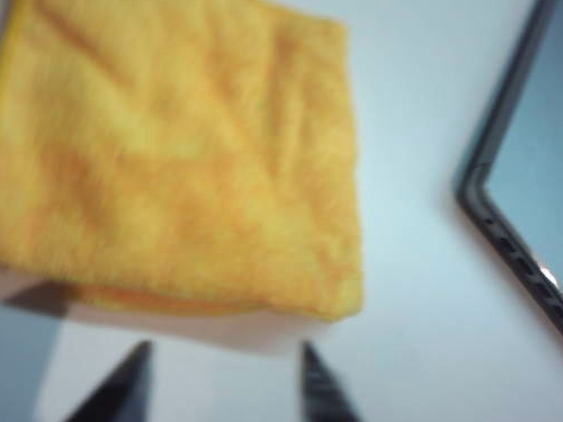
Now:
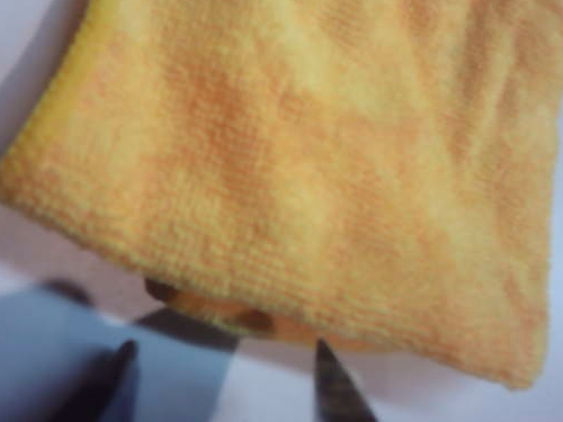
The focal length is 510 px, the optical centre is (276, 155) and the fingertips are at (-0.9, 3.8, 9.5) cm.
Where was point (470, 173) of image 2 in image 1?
[285, 184]
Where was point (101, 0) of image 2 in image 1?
out of view
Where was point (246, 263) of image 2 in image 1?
[102, 260]
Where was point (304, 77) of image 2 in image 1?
[132, 143]
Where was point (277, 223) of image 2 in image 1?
[121, 234]
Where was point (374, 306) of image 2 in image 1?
[198, 274]
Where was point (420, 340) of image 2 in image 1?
[239, 293]
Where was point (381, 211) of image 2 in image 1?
[201, 216]
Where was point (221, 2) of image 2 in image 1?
[69, 111]
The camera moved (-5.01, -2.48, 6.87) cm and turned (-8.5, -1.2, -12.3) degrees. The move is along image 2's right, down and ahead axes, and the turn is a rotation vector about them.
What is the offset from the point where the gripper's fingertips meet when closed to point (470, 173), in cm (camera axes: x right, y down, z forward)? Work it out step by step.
In image 1: (285, 184)
Lens distortion: small
Without the rotation = (285, 184) rotated by (8.5, 1.2, 12.3) degrees = (297, 111)
Disparity in x = 297 - 470 = -173 px
Pixels from centre = 297 - 276 = 21 px
Depth = (focal length × move right - pixels from centre × move ahead) / disparity = (510 × (-5.01) - 21 × 6.87) / (-173) = (-2555.1 - 144.27) / (-173) = -2699.37 / (-173) = 15.6 cm
Right of the camera = (x - centre x) × depth / focal length = (470 - 276) × 15.6 / 510 = 5.9 cm
Down from the camera = (y - centre y) × depth / focal length = (173 - 155) × 15.6 / 510 = 0.6 cm
Offset = (right, down, depth) - fingertips = (5.9, 0.6, 15.6) - (-0.9, 3.8, 9.5) = (6.8, -3.2, 6.1) cm
Between the fingers? no
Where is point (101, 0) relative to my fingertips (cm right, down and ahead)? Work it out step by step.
In image 1: out of view, so can't triangulate
Estimated depth ≈ 9.7 cm
Right of the camera = (x - centre x) × depth / focal length = (101 - 276) × 9.7 / 510 = -3.3 cm
Down from the camera = (y - centre y) × depth / focal length = (0 - 155) × 9.7 / 510 = -2.9 cm
Offset = (right, down, depth) - fingertips = (-3.3, -2.9, 9.7) - (-0.9, 3.8, 9.5) = (-2.4, -6.7, 0.2) cm
Between the fingers? no
